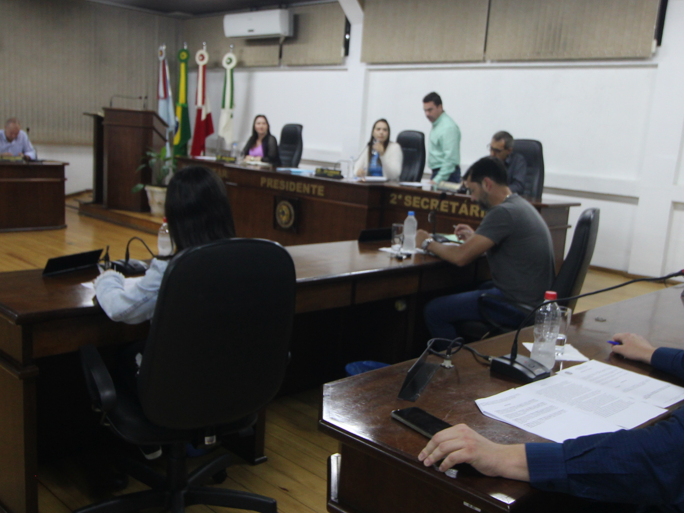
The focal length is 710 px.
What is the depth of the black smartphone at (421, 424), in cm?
140.9
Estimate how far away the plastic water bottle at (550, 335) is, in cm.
195.5
